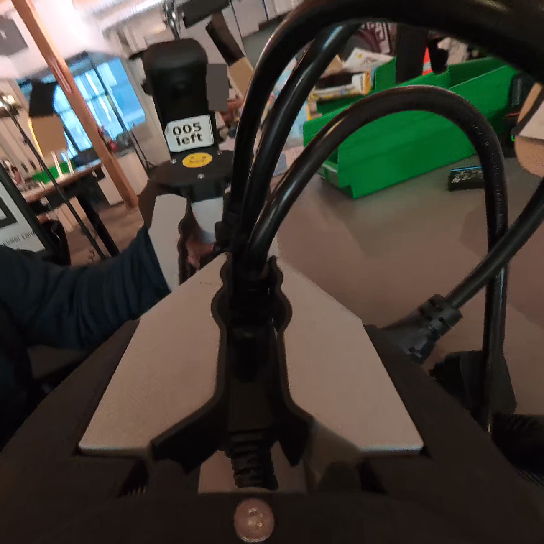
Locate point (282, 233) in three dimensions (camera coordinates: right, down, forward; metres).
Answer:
(0.012, -0.055, 0.501)

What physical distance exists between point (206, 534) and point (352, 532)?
2.1 centimetres

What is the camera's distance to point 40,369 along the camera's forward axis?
510 mm

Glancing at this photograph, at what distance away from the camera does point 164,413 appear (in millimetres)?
67

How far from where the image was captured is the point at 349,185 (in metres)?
0.505

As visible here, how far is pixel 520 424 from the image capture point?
0.146 metres

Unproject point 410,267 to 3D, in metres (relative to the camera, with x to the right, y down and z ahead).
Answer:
(0.130, -0.003, 0.329)

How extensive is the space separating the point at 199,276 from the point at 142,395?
0.165 ft

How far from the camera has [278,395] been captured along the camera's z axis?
0.078m

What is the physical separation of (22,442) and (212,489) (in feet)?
0.553

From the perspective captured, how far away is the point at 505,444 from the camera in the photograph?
14.7 cm

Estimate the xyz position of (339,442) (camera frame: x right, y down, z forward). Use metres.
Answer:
(0.013, 0.033, 0.064)

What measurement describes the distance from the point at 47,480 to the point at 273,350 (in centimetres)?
10.3

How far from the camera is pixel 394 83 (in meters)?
1.256

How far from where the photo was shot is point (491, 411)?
0.515ft

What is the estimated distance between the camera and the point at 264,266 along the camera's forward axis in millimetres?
127
